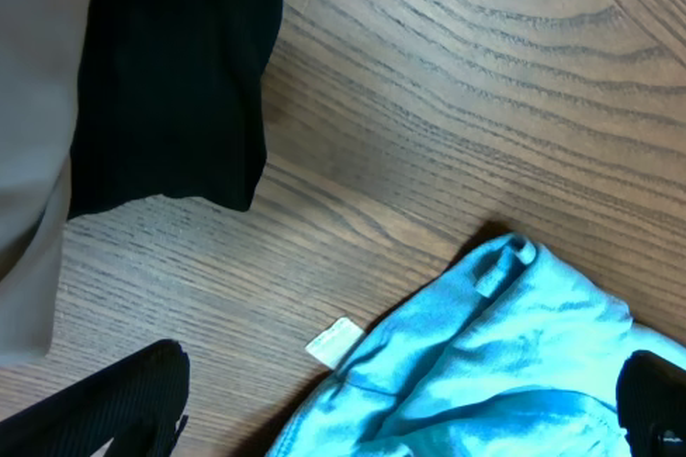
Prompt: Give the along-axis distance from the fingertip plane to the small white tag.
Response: 4.0 inches

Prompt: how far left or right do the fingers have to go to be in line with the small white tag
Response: left: 1.3 inches

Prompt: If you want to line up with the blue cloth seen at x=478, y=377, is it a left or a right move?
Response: right

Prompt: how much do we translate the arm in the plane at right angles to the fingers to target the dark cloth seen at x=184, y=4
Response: left: 1.9 inches, up: 2.7 inches

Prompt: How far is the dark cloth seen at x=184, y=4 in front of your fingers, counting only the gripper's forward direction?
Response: 1.6 inches

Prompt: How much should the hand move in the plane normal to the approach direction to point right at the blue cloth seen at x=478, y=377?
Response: right: 1.4 inches, down: 3.8 inches

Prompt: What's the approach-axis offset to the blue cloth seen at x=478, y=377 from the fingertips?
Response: 3.4 inches

